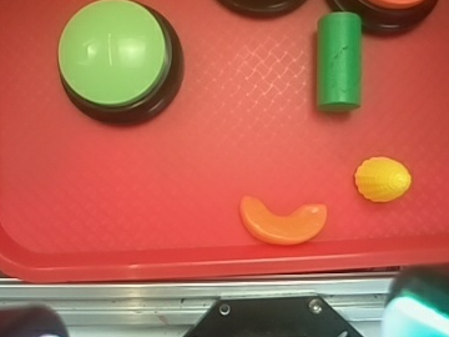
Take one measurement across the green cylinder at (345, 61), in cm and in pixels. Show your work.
Physical size ≈ 2.8 cm
Edge pixels: (318, 61), (361, 61)
Size in pixels = 361 − 318 = 43 px
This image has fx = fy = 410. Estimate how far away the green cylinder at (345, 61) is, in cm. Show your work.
Distance from the camera = focal length × physical size ÷ size in pixels = 410 × 2.8 ÷ 43 = 26.7 cm
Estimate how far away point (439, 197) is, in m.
0.294
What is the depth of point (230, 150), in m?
0.291
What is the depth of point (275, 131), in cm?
29.3
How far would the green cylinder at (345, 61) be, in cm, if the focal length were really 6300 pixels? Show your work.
Distance from the camera = focal length × physical size ÷ size in pixels = 6300 × 2.8 ÷ 43 = 410.2 cm
